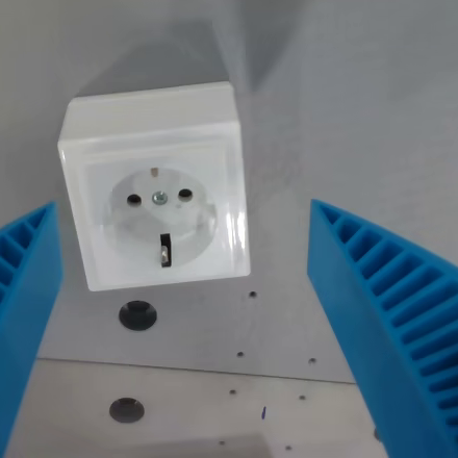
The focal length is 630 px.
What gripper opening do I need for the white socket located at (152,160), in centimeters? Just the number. 5.9
